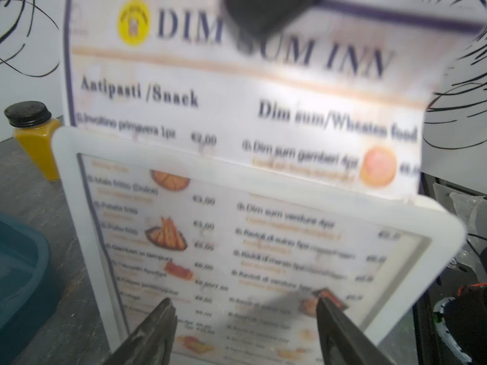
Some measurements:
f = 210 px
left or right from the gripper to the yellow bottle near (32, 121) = left
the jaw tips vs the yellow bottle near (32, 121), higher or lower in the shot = lower
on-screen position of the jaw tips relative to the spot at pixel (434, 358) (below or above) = above
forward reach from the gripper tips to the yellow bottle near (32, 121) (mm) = 213
